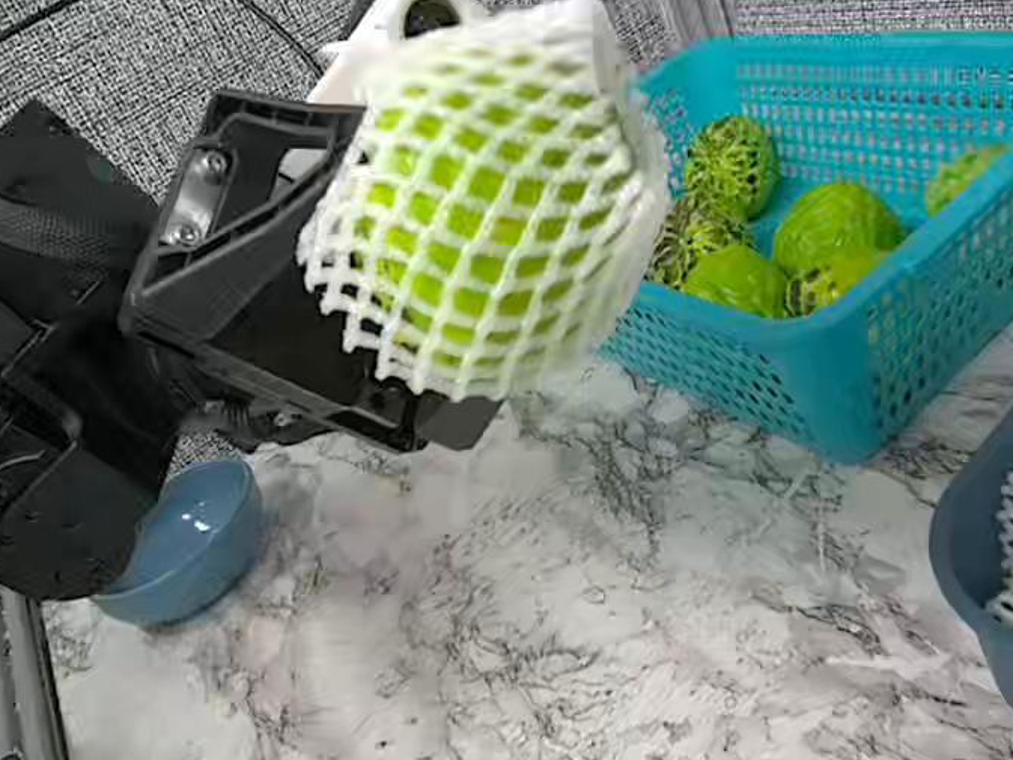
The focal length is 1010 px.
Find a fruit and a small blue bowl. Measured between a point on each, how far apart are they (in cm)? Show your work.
Fruit: pixel (837, 220), depth ~ 56.8 cm
Small blue bowl: pixel (194, 553), depth ~ 62.0 cm
Offset in the image plane ~ 42.4 cm
Depth offset = 62.0 - 56.8 = 5.2 cm
Distance = sqrt(offset in the image plane**2 + depth offset**2) = sqrt(42.4**2 + 5.2**2) = 42.7 cm
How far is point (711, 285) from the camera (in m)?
0.557
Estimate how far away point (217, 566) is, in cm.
62.7
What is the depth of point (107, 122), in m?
0.773
